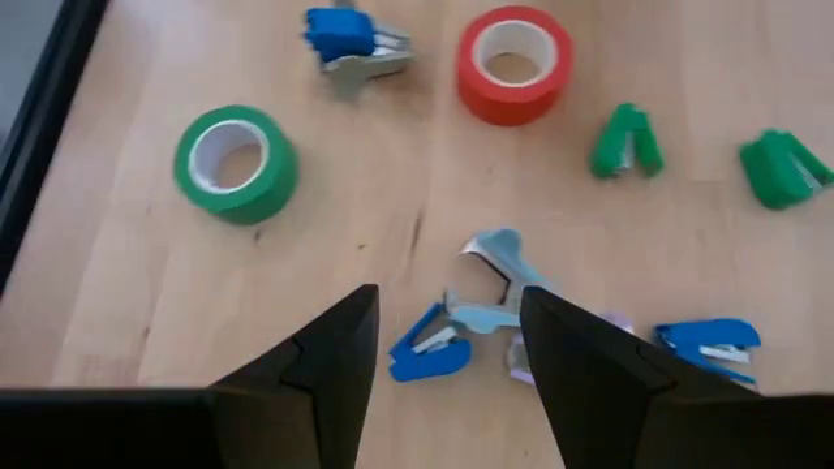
Q: Compute the displacement from the fingertips to the red tape at <514, 64> in the end-effector frame. Report lengths in cm. Roughly is fine. Use a full sentence.
A: The TCP reaches the red tape at <514, 64> after a tool-frame translation of 5 cm right, 6 cm up and 17 cm forward.
Q: With depth held fixed, what translation aligns the gripper with the blue stapler remover at <430, 345> (cm)? Roughly is fine. Use a full sentence.
A: Relative to where the gripper currently aims, the blue stapler remover at <430, 345> lies 0 cm left and 6 cm down.
Q: Along the tool's pointing axis, how far past the tip is the blue stapler remover at <430, 345> (cm)? Roughly is fine. Use a full sentence.
A: For the fingertips to be even with the blue stapler remover at <430, 345>, the arm must advance 7 cm.
